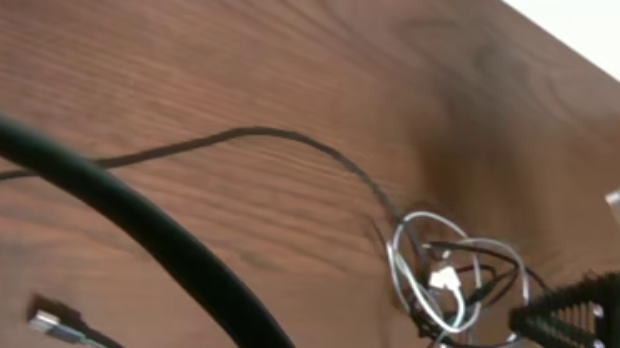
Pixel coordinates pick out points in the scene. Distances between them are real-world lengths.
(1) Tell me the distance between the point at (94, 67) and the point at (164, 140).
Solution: Roughly 2.5 in
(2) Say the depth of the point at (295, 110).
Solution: Roughly 18.0 in
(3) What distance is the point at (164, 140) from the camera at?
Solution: Roughly 15.1 in
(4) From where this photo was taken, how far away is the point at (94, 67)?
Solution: Roughly 14.2 in
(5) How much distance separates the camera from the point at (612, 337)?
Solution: Roughly 12.4 in
